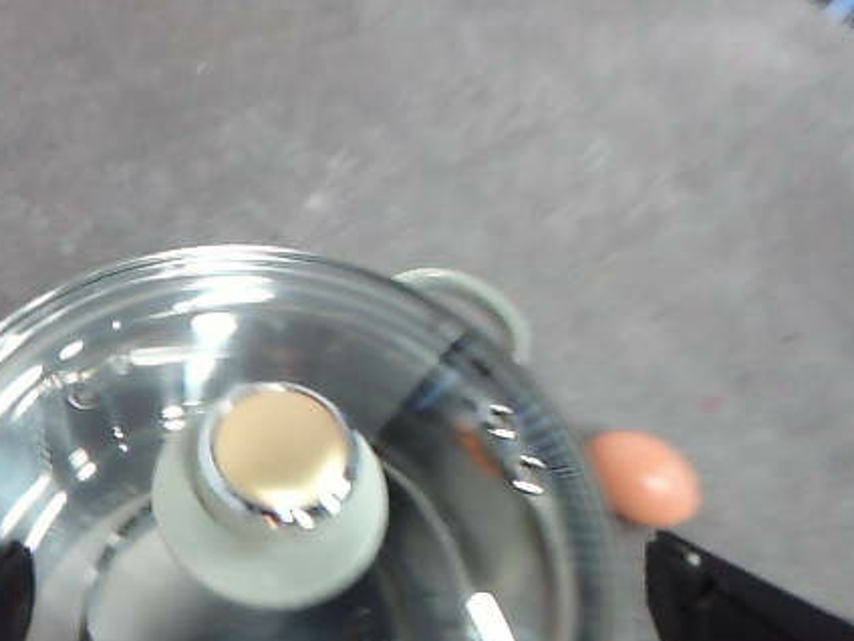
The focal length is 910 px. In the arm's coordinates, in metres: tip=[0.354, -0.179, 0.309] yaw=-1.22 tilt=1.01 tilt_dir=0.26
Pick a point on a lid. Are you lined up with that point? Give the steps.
Lid: at (236, 545)
Spot straight below the gripper: below the image
Error right in the image: about -0.015 m
Error up in the image: about 0.061 m
Image right, in the arm's axes = (cos(yaw), sin(yaw)) = (cos(-1.22), sin(-1.22)) = (0.344, -0.939)
Image up, in the arm's axes = (-sin(yaw), cos(yaw)) = (0.939, 0.344)
Move = error right * image right + error up * image up = -0.015 * (0.344, -0.939) + 0.061 * (0.939, 0.344) = (0.052, 0.035) m
Goal = tip + move = (0.354, -0.179) + (0.052, 0.035) = (0.406, -0.144) m
Length of the move = sqrt(0.052^2 + 0.035^2) = 0.063 m
Lined up (within 0.02 m)? 0.063 >= 0.02, so no
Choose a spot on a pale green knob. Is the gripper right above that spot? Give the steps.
Pale green knob: at (274, 494)
Spot straight below the gripper: below the image
Error right in the image: about -0.006 m
Error up in the image: about 0.068 m
Image right, in the arm's axes = (cos(yaw), sin(yaw)) = (cos(-1.22), sin(-1.22)) = (0.344, -0.939)
Image up, in the arm's axes = (-sin(yaw), cos(yaw)) = (0.939, 0.344)
Move = error right * image right + error up * image up = -0.006 * (0.344, -0.939) + 0.068 * (0.939, 0.344) = (0.062, 0.029) m
Goal = tip + move = (0.354, -0.179) + (0.062, 0.029) = (0.416, -0.150) m
Length of the move = sqrt(0.062^2 + 0.029^2) = 0.068 m
Lined up (within 0.02 m)? 0.068 >= 0.02, so no
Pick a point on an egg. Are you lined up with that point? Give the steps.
Egg: at (641, 476)
Spot straight below the gripper: below the image
Error right in the image: about 0.190 m
Error up in the image: about 0.185 m
Image right, in the arm's axes = (cos(yaw), sin(yaw)) = (cos(-1.22), sin(-1.22)) = (0.344, -0.939)
Image up, in the arm's axes = (-sin(yaw), cos(yaw)) = (0.939, 0.344)
Move = error right * image right + error up * image up = 0.190 * (0.344, -0.939) + 0.185 * (0.939, 0.344) = (0.239, -0.115) m
Goal = tip + move = (0.354, -0.179) + (0.239, -0.115) = (0.593, -0.294) m
Length of the move = sqrt(0.239^2 + (-0.115)^2) = 0.265 m
Lined up (within 0.02 m)? 0.265 >= 0.02, so no
